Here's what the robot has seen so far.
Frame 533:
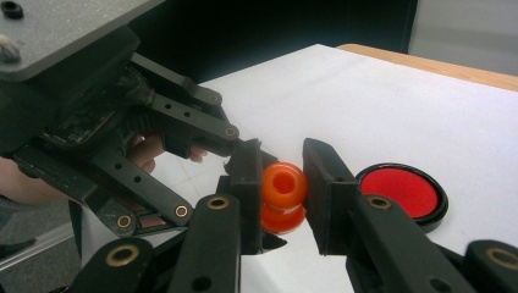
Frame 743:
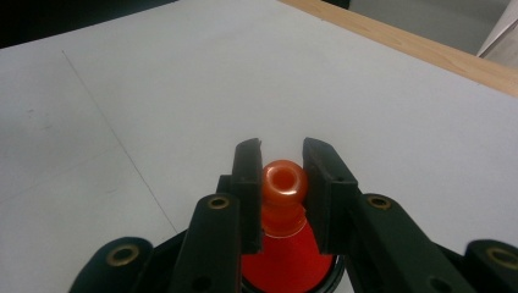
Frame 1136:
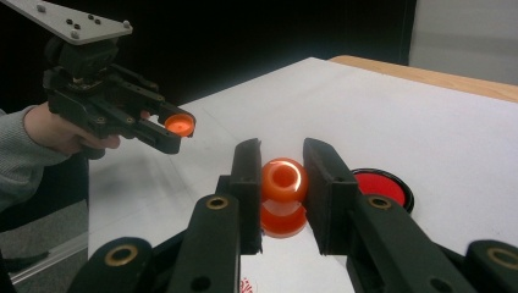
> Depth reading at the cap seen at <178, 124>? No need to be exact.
around 10 inches
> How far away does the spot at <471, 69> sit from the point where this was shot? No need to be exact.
around 54 inches
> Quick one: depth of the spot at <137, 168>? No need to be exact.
around 14 inches
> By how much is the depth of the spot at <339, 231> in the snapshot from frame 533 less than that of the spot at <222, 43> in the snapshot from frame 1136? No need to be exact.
29 inches
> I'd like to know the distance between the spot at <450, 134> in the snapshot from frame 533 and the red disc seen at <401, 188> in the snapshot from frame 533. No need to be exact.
around 5 inches
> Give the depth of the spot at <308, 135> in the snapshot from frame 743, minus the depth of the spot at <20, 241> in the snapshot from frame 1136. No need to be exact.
-41 inches
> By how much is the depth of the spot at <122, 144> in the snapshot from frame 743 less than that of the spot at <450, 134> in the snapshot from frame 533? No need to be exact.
3 inches
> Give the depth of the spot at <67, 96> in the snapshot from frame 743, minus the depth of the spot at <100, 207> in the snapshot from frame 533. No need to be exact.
6 inches
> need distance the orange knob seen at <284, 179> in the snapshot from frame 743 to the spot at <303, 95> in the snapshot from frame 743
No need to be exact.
around 7 inches
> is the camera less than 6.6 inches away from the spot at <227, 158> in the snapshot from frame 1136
no
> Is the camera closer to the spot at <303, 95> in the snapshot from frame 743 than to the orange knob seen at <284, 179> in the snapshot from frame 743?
no
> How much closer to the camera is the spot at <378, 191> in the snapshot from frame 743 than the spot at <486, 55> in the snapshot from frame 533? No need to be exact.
44 inches
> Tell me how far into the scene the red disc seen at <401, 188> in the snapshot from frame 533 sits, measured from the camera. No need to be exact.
around 8 inches
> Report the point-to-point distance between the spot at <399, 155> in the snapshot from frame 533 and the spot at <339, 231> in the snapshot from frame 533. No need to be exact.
around 9 inches
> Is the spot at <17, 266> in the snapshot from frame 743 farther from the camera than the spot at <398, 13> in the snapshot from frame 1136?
no
